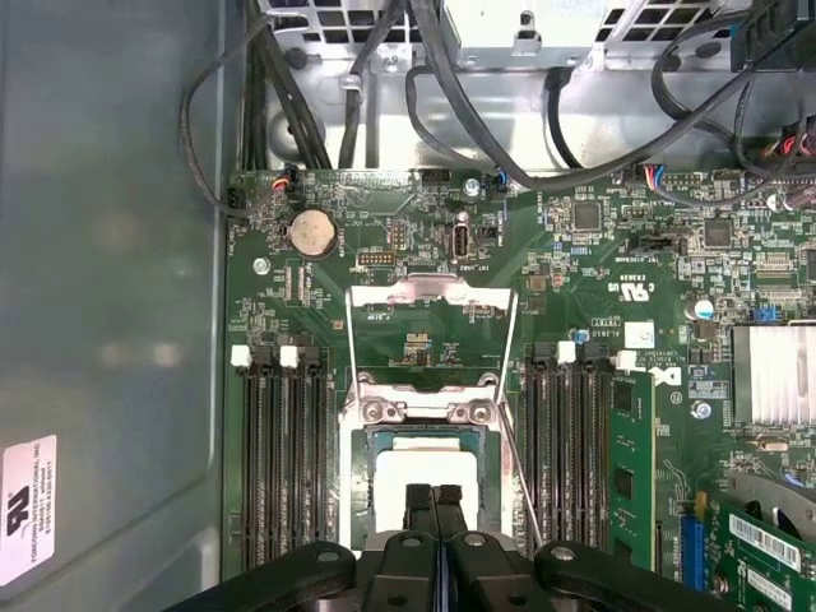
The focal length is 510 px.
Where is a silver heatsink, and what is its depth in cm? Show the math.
Location: (774, 357)
Edges: (774, 327), (774, 423)
Apparent size = 423 - 327 = 96 px
True size: about 4.1 cm
Distance = focal length * true size / apparent size = 510 * 4.1 / 96 = 21.8 cm
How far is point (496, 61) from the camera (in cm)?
15.6
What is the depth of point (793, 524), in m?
0.164
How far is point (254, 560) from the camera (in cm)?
21.9
